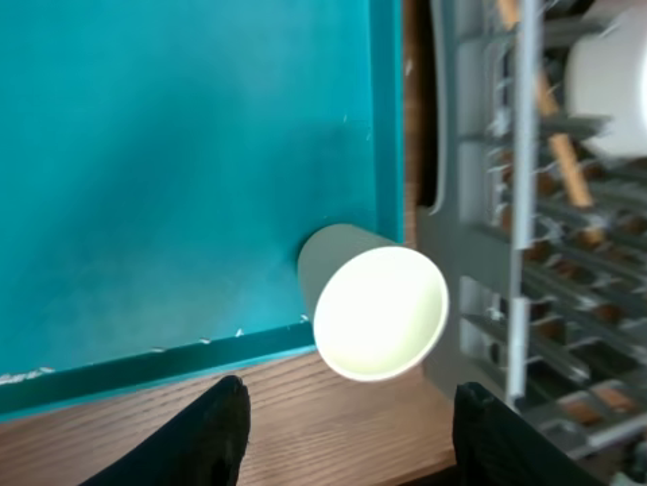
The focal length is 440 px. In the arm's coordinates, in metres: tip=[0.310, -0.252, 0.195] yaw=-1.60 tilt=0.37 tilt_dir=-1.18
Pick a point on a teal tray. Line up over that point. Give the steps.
Teal tray: pixel (158, 132)
Spot straight below the gripper: (245, 207)
Gap right in the picture ≈ -0.045 m
Gap up in the picture ≈ 0.046 m
Picture right, in the arm's axes = (cos(yaw), sin(yaw)) = (cos(-1.60), sin(-1.60)) = (-0.029, -1.000)
Picture up, in the arm's axes = (-sin(yaw), cos(yaw)) = (1.000, -0.029)
Move = gap right × picture right + gap up × picture up = -0.045 × (-0.029, -1.000) + 0.046 × (1.000, -0.029) = (0.047, 0.044) m
Goal = tip + move = (0.310, -0.252) + (0.047, 0.044) = (0.357, -0.208) m
Distance to move = √(0.047² + 0.044²) = 0.064 m
Lined up before the move (within 0.02 m)? 0.064 ≥ 0.02, so no
